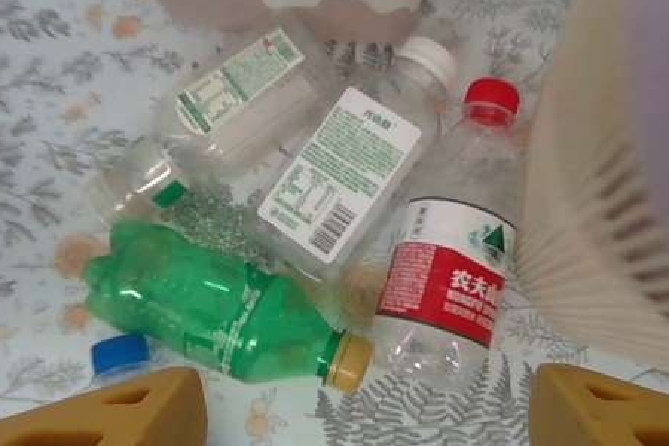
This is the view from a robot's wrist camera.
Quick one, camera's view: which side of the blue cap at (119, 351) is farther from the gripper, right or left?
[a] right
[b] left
b
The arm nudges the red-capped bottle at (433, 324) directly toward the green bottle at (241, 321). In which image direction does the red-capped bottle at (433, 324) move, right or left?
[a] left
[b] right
a
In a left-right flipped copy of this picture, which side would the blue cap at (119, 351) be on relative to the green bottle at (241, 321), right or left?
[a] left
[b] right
b
